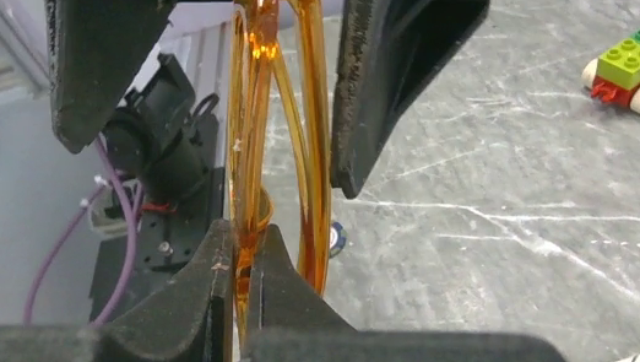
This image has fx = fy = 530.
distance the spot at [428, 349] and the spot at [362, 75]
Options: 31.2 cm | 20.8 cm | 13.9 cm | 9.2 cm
9.2 cm
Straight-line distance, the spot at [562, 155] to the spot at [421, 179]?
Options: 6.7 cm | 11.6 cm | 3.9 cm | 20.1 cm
11.6 cm
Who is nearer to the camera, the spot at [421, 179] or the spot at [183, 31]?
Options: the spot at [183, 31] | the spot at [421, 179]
the spot at [421, 179]
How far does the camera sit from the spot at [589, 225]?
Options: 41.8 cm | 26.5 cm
41.8 cm
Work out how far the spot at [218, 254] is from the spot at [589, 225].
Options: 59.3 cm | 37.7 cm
37.7 cm
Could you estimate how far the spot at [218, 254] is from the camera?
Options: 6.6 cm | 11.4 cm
11.4 cm
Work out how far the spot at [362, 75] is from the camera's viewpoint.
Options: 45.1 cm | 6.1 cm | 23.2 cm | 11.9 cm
11.9 cm
